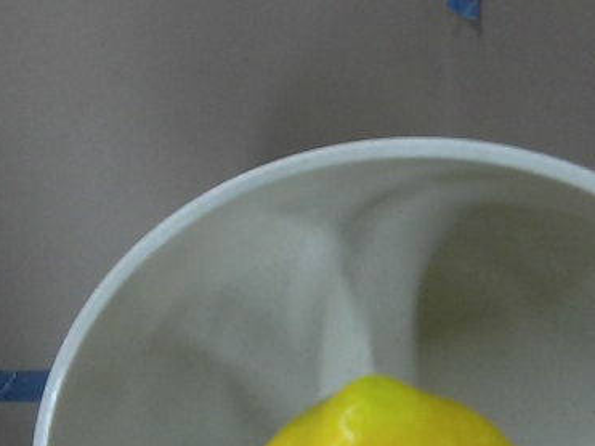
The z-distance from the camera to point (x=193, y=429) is 18 cm.
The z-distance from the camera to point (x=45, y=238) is 22 cm.
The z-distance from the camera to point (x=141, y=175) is 21 cm.
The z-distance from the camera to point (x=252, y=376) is 19 cm.
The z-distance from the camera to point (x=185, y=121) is 20 cm.
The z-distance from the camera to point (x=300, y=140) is 20 cm.
